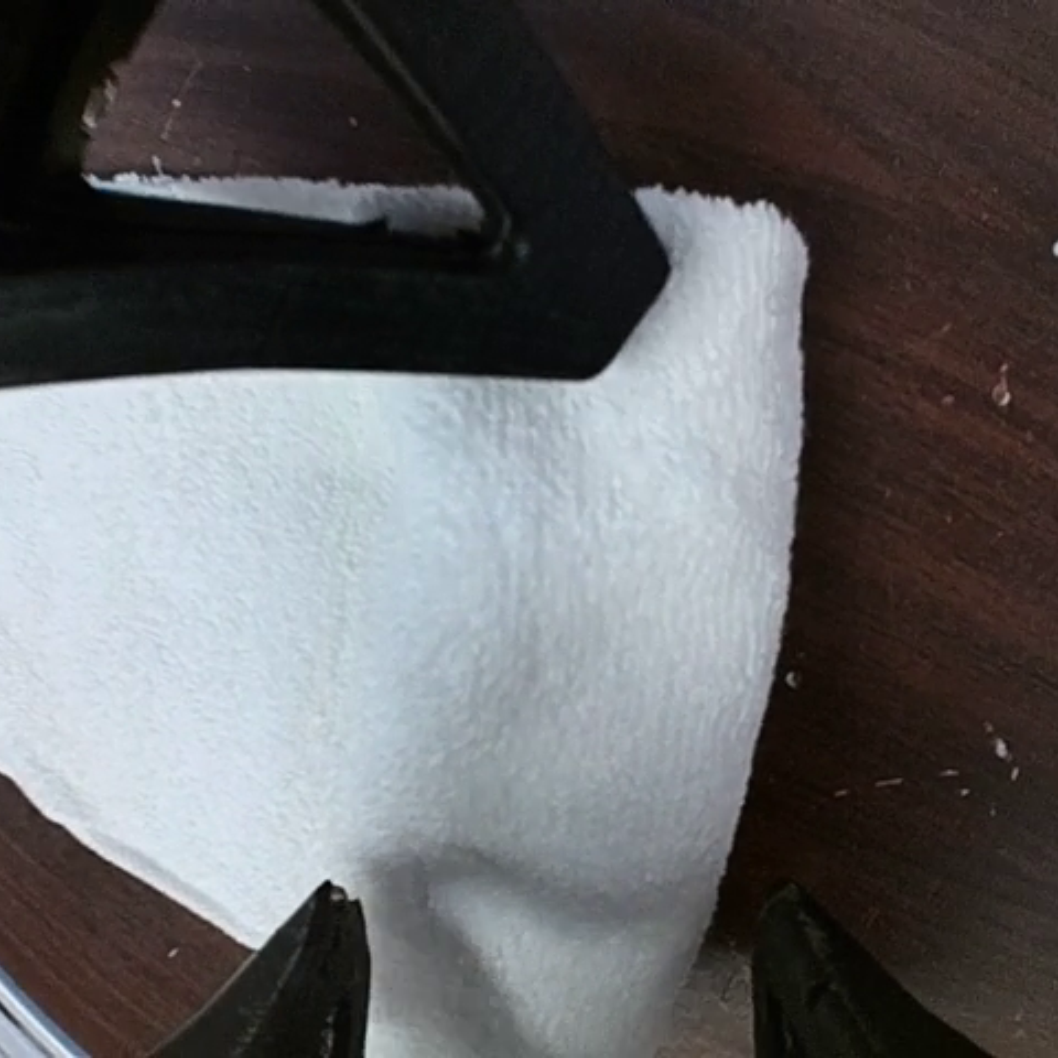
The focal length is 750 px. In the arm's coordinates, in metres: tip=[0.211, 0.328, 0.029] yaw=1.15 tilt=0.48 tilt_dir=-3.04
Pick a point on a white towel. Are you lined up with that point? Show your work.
White towel: pixel (424, 644)
Going straight down, the gripper lands at: (556, 924)
Error right in the picture ≈ -0.018 m
Error up in the picture ≈ 0.039 m
Picture right, in the arm's axes = (cos(yaw), sin(yaw)) = (cos(1.15), sin(1.15)) = (0.408, 0.913)
Picture up, in the arm's axes = (-sin(yaw), cos(yaw)) = (-0.913, 0.408)
Move = error right × picture right + error up × picture up = -0.018 × (0.408, 0.913) + 0.039 × (-0.913, 0.408) = (-0.043, -0.001) m
Target = tip + move = (0.211, 0.328) + (-0.043, -0.001) = (0.168, 0.327) m
Distance to move = √((-0.043)² + (-0.001)²) = 0.043 m
Lined up (within 0.02 m)? 0.043 ≥ 0.02, so no
